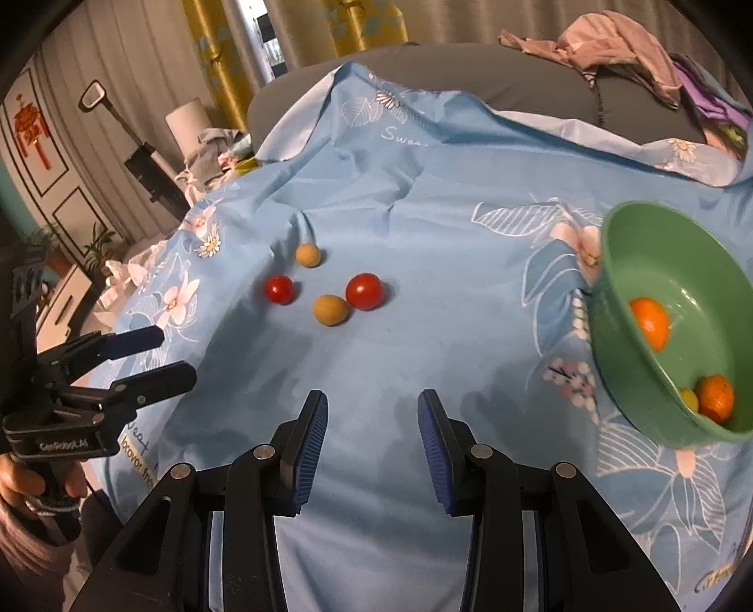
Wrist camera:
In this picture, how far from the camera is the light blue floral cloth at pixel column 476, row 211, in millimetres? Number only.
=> 254
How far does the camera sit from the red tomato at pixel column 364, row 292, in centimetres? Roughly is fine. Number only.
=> 23
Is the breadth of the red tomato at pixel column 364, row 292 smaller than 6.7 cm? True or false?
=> true
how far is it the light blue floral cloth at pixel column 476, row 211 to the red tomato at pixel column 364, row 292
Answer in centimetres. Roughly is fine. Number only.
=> 14
